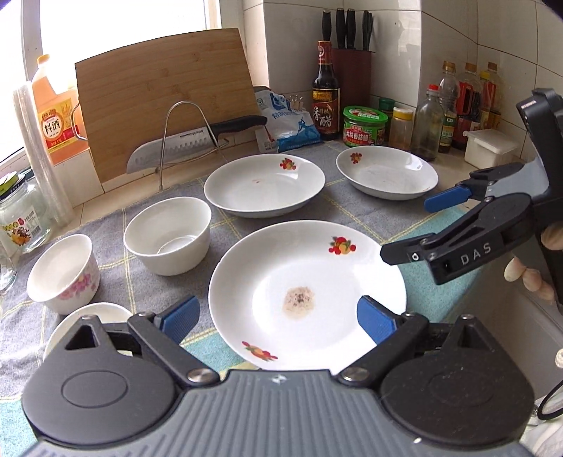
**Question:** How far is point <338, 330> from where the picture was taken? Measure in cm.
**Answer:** 22 cm.

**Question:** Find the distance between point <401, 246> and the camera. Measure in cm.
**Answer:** 18 cm.

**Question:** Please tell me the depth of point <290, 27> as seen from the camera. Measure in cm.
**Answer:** 49 cm.

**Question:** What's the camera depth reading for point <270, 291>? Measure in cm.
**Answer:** 26 cm.

